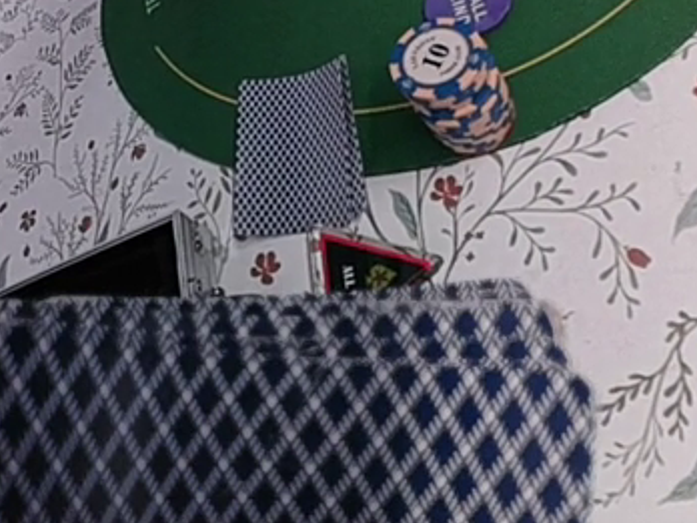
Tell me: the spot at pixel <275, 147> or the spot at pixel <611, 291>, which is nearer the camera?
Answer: The spot at pixel <611, 291>.
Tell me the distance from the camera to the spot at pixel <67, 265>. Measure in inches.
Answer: About 14 inches.
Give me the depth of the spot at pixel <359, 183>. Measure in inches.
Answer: About 13 inches.
